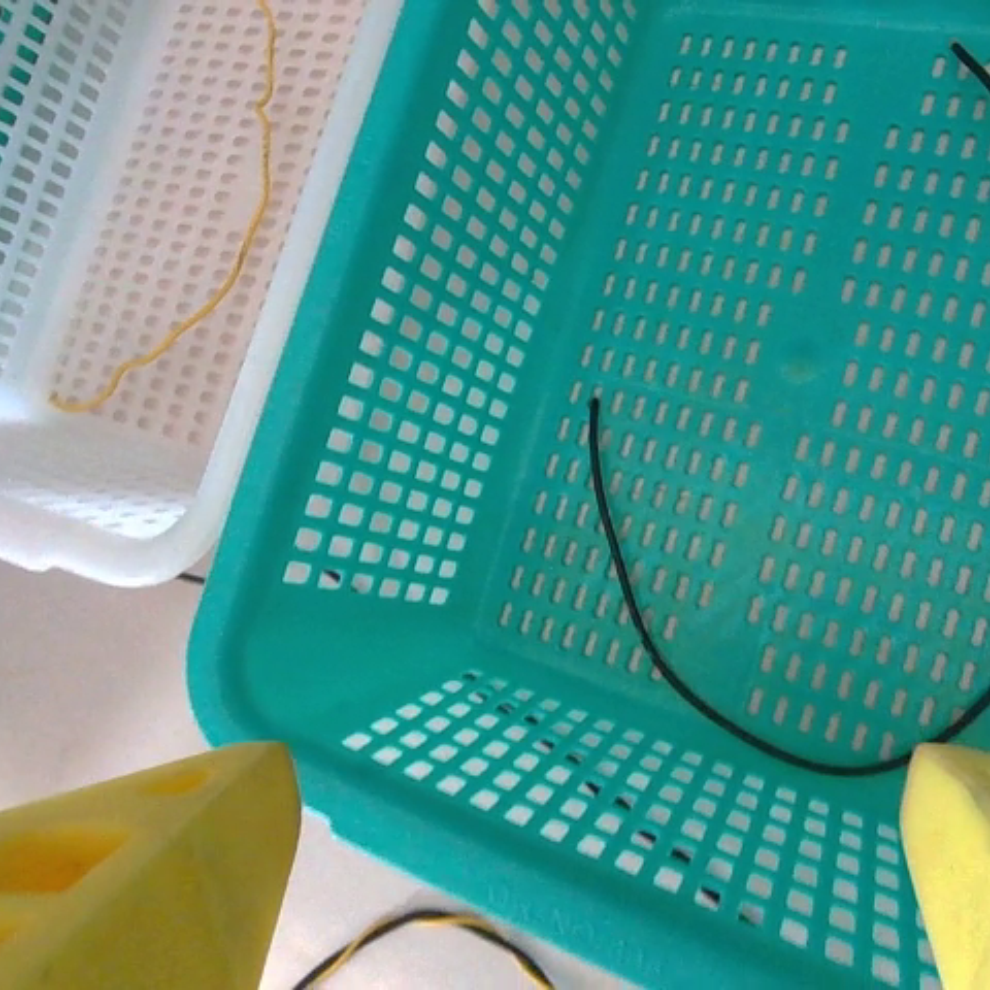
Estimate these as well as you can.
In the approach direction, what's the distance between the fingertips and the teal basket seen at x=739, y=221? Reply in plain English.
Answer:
The along-axis distance from the fingertips to the teal basket seen at x=739, y=221 works out to 25.7 cm.
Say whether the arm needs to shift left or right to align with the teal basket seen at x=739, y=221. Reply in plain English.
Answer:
The lateral correction needed for the teal basket seen at x=739, y=221 is to the right.
